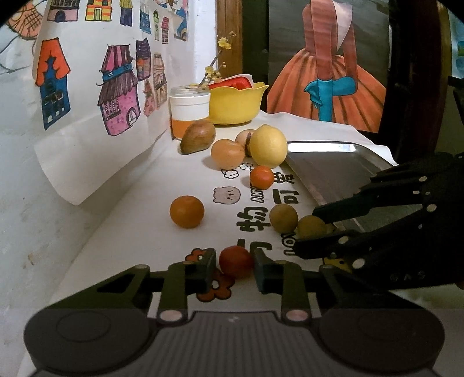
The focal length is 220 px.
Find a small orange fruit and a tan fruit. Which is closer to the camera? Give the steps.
Small orange fruit: pixel (261, 177), depth ≈ 25.5 cm
Tan fruit: pixel (227, 153), depth ≈ 28.9 cm
Depths: 25.5 < 28.9
Closer to the camera: small orange fruit
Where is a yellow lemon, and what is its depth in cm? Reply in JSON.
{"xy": [268, 149], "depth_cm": 29.0}
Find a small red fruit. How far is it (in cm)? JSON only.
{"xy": [235, 261], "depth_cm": 14.9}
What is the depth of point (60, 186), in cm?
13.5
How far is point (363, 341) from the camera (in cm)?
4.1
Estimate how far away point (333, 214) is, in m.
0.17
